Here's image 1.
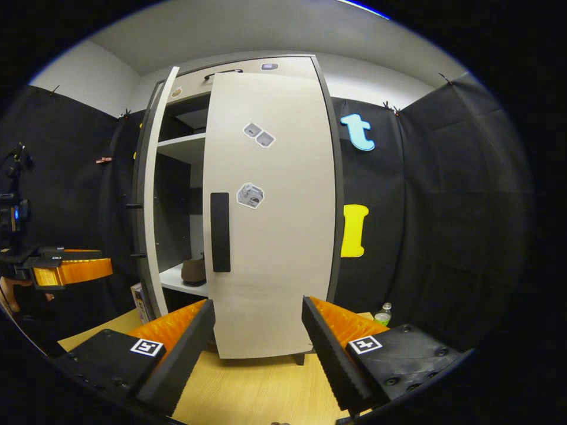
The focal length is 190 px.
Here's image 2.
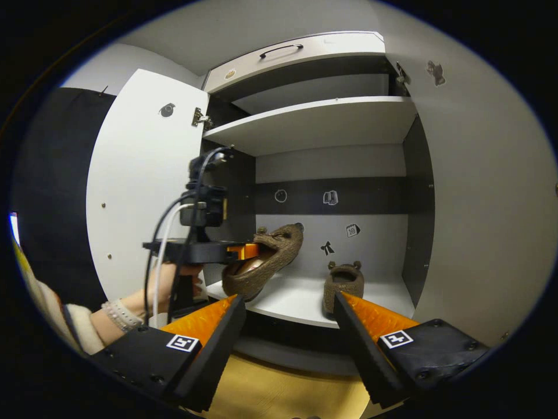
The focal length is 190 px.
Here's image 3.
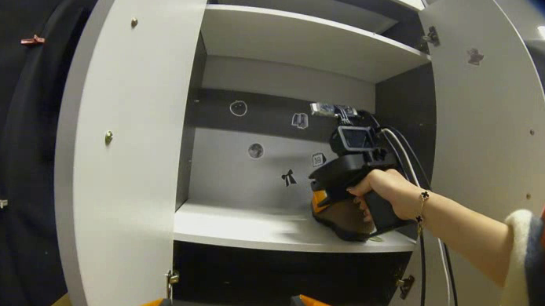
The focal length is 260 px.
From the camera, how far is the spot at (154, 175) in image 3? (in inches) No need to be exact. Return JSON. {"value_in": 10}
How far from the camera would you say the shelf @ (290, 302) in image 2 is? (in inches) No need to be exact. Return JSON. {"value_in": 14}
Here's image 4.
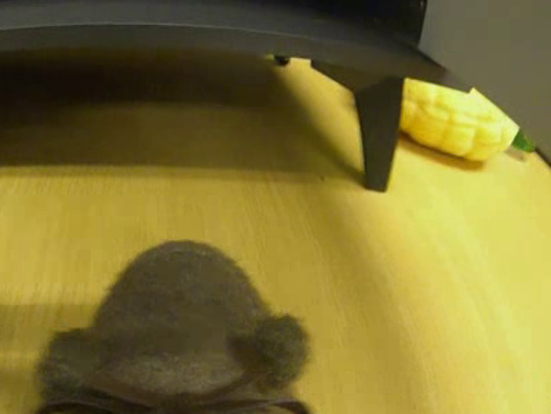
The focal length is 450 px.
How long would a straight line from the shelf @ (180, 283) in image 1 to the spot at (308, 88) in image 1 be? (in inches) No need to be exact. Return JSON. {"value_in": 27}
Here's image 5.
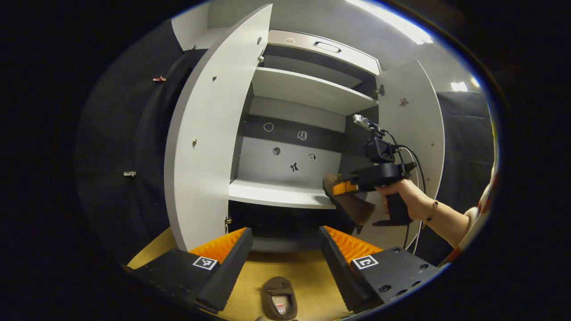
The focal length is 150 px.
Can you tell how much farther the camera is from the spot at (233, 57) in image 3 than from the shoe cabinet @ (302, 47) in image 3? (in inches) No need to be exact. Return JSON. {"value_in": 4}
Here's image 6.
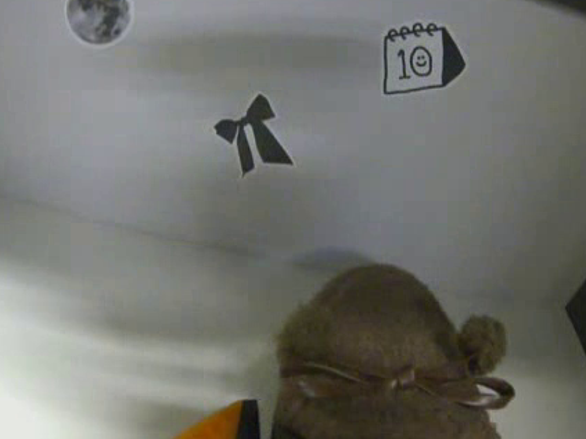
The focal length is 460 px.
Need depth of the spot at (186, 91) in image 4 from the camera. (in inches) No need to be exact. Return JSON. {"value_in": 15}
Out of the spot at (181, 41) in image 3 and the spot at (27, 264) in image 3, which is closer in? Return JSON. {"value": "spot at (181, 41) in image 3"}
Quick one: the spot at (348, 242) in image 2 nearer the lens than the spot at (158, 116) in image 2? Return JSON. {"value": false}
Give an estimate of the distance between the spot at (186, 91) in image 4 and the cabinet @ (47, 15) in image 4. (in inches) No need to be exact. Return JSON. {"value_in": 7}
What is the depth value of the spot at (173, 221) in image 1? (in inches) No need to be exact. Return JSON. {"value_in": 23}
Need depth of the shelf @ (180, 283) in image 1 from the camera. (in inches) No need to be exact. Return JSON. {"value_in": 17}
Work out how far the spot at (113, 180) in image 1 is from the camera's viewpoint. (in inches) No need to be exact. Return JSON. {"value_in": 24}
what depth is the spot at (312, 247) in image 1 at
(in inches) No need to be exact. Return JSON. {"value_in": 14}
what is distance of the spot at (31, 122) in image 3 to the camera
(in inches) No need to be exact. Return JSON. {"value_in": 23}
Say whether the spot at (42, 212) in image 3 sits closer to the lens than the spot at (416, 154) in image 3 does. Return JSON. {"value": false}
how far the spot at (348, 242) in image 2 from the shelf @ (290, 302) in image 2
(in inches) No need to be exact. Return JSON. {"value_in": 11}
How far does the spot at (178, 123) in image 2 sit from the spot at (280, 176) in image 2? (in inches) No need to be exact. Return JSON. {"value_in": 15}
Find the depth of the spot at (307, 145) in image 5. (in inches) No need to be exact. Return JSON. {"value_in": 27}
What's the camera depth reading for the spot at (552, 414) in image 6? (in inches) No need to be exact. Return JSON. {"value_in": 7}
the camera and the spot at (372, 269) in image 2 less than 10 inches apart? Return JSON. {"value": false}
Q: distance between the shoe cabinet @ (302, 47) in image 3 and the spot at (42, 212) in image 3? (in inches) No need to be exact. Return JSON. {"value_in": 41}
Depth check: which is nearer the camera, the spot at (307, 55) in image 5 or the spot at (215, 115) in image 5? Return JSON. {"value": "spot at (215, 115) in image 5"}
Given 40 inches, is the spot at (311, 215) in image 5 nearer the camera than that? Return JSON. {"value": true}
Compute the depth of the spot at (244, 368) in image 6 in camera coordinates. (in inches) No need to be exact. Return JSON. {"value_in": 8}
